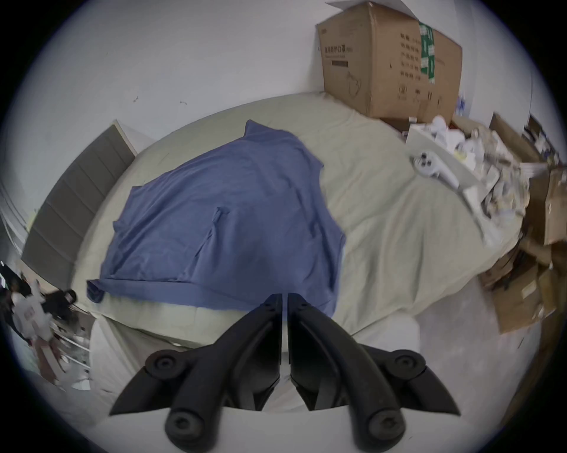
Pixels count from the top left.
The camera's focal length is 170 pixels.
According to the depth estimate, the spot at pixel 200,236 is 28.6 cm from the camera.
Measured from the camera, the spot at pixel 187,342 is 18.6 cm away.
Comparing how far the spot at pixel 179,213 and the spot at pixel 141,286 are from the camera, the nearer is the spot at pixel 141,286.
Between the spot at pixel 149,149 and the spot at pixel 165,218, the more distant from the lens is the spot at pixel 149,149.
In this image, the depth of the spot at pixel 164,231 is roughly 30.6 cm.
